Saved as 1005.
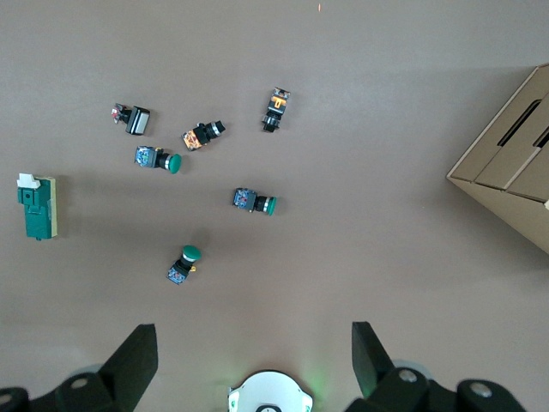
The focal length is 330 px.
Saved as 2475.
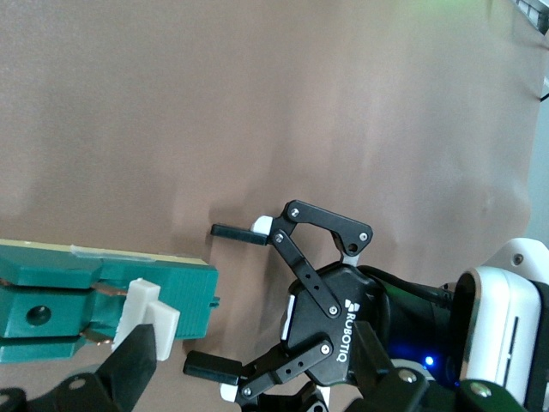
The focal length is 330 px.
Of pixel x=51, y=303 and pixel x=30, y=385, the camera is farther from pixel x=30, y=385.
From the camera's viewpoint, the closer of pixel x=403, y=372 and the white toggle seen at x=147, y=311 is pixel x=403, y=372.
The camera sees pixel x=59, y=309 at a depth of 14.5 cm.
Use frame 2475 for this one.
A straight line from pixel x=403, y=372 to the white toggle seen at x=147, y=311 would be 10.8 cm long.
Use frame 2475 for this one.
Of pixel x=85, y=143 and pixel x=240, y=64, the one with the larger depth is pixel x=240, y=64.
